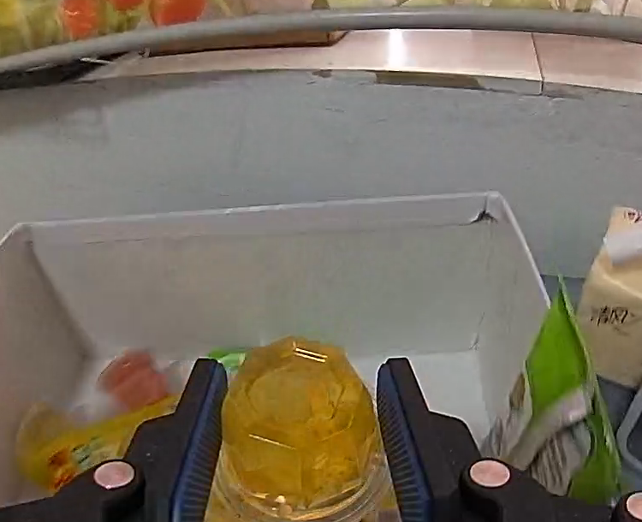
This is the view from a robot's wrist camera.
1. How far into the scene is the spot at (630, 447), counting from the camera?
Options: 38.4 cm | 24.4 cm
24.4 cm
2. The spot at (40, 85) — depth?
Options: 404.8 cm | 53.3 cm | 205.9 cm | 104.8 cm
53.3 cm
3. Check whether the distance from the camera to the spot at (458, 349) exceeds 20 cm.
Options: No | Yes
Yes
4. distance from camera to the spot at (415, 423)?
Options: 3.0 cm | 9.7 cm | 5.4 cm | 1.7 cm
9.7 cm
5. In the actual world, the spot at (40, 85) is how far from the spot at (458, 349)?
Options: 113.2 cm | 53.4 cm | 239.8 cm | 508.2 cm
53.4 cm
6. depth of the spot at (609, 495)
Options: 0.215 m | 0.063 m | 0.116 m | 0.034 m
0.116 m
